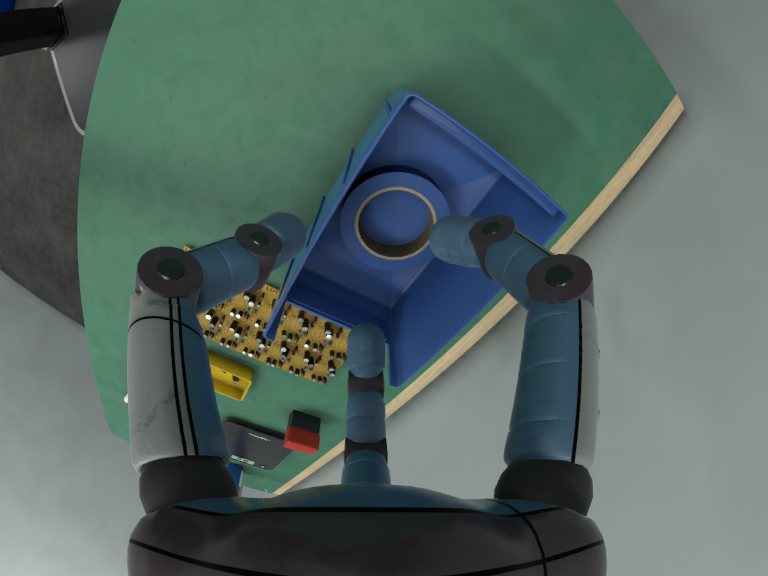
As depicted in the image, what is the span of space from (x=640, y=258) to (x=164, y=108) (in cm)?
53.6

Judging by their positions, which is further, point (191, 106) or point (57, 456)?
point (57, 456)

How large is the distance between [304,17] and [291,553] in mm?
339

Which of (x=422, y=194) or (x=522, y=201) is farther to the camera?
(x=422, y=194)

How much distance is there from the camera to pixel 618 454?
22.4 cm

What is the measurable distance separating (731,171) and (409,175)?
35.6 centimetres

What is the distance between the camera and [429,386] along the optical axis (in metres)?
0.543

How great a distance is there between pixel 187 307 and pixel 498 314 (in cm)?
43.8

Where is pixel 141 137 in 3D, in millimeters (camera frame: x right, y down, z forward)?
(-270, -168, 272)

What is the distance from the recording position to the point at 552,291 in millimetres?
72

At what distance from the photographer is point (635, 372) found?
247 millimetres

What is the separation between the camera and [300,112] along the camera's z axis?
0.915 feet

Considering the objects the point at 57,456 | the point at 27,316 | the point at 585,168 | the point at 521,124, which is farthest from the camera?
the point at 27,316

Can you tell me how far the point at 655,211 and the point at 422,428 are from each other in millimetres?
461

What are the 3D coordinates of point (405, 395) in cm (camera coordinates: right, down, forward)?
(3.8, 18.9, 56.1)

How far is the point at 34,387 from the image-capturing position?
3.512ft

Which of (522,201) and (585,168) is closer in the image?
(522,201)

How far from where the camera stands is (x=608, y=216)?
0.345 m

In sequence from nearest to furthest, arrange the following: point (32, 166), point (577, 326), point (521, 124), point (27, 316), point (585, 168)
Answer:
point (577, 326), point (521, 124), point (585, 168), point (32, 166), point (27, 316)

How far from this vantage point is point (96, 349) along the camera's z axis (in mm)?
484

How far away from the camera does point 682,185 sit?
0.824ft

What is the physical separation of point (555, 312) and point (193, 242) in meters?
0.404

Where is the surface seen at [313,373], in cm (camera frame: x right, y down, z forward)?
(-11.2, 13.6, 50.4)
